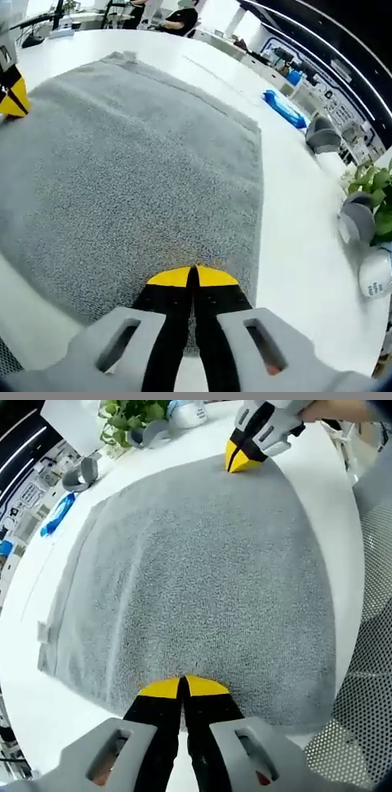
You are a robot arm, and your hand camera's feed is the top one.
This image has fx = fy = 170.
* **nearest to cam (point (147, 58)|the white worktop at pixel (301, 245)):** The white worktop at pixel (301, 245).
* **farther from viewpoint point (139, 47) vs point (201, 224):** Point (139, 47).
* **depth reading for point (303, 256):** 18.2 cm.
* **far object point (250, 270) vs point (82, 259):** Point (250, 270).
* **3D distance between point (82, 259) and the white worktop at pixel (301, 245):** 23.6 cm.
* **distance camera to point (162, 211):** 13.6 cm.
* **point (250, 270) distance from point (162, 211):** 9.5 cm.
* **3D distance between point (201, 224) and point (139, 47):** 52.8 cm.
